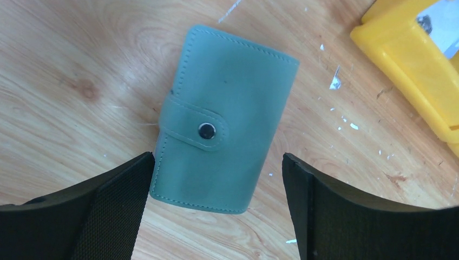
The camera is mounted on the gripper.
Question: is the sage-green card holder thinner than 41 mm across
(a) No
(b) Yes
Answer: a

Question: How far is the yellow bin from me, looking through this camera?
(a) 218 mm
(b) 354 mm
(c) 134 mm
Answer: c

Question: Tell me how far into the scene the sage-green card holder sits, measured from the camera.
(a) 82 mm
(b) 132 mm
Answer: b

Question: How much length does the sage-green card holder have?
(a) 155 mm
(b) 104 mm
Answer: b

